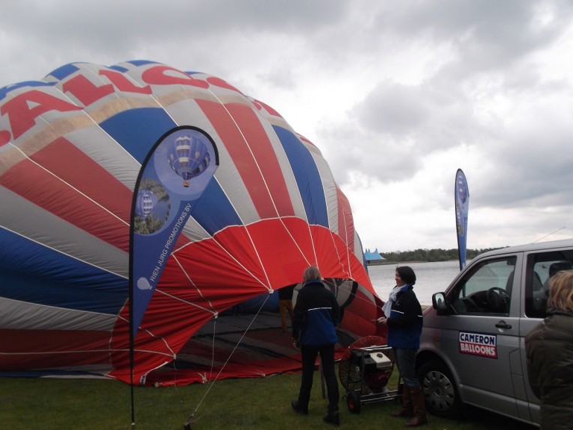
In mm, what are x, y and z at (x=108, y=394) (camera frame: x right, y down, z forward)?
(-2217, 2236, 6431)

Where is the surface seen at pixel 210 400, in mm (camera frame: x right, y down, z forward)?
(-882, 2160, 6009)

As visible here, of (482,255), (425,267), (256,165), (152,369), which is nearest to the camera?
(482,255)

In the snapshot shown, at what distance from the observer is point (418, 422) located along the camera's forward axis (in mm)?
4783

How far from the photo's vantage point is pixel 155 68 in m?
9.59

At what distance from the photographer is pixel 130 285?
14.3 feet

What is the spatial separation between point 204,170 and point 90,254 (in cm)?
279

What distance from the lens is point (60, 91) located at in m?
8.91

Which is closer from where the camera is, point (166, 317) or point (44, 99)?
point (166, 317)

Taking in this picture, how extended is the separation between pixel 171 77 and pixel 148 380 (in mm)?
5227

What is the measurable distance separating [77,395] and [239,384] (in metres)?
2.02

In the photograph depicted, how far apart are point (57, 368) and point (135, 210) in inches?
168

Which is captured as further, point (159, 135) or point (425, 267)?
point (425, 267)

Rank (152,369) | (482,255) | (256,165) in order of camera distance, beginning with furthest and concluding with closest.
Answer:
(256,165) > (152,369) > (482,255)

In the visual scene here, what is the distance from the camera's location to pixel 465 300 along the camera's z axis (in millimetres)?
4919

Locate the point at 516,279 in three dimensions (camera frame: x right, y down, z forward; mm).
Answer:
(1894, 531, 4234)

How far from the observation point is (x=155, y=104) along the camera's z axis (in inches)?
329

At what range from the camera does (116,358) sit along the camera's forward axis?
7228 millimetres

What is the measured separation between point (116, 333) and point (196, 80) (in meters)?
4.79

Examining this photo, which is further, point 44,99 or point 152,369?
point 44,99

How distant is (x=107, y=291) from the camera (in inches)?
278

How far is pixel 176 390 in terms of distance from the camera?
6.50 meters

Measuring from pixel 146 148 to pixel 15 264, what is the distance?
2454 mm
